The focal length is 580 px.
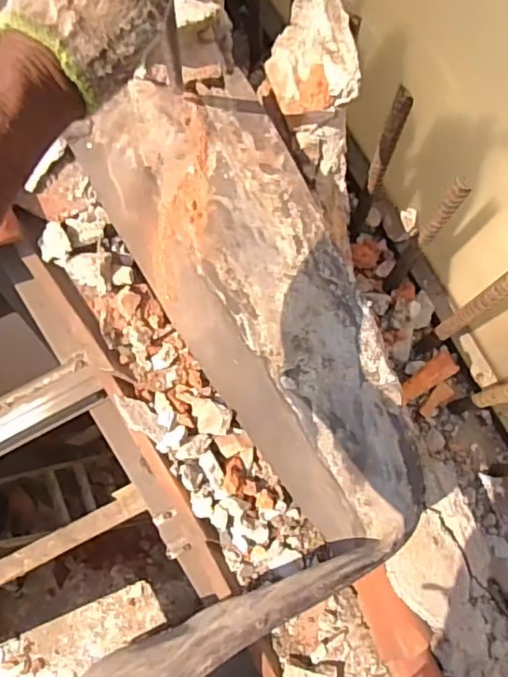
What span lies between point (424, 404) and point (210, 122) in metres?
0.48

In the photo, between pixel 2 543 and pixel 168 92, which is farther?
pixel 2 543

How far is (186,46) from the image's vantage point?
0.61m

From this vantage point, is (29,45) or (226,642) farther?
(226,642)

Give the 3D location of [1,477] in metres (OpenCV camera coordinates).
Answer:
(-1.135, 0.628, 2.615)

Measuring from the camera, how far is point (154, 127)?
600 mm

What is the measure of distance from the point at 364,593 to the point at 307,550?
9.3 centimetres

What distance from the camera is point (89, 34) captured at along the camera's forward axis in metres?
0.25

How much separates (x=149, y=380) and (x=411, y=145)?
1.502 ft

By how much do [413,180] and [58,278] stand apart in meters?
0.49

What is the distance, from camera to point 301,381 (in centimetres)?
64.7

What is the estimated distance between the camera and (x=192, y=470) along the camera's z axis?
66.5 cm

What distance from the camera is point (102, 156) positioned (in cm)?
61.2

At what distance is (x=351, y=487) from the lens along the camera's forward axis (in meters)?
0.64

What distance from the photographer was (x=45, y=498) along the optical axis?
271.4 cm

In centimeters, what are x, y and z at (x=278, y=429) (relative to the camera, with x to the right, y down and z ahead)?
(2.9, 10.6, 67.4)

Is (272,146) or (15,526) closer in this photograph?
(272,146)

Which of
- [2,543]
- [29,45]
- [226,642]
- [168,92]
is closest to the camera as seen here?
[29,45]

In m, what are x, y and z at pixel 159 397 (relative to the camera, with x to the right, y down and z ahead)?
(-0.106, 0.066, 0.657)

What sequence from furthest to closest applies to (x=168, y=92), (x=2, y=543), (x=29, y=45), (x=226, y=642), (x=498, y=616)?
(x=2, y=543) > (x=498, y=616) > (x=168, y=92) > (x=226, y=642) > (x=29, y=45)

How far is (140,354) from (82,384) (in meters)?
0.09

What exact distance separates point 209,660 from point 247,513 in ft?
0.62

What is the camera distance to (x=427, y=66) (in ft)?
2.36
